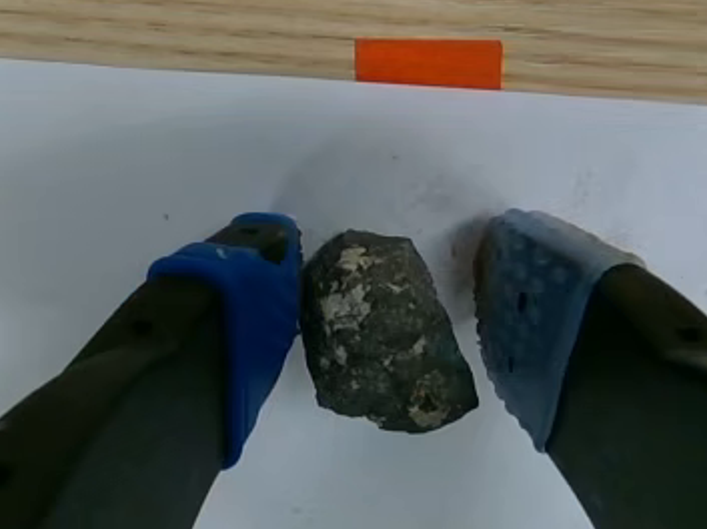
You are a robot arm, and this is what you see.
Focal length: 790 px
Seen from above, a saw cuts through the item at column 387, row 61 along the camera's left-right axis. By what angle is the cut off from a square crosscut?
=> About 84 deg
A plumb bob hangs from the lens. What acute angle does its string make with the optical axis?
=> About 23 deg
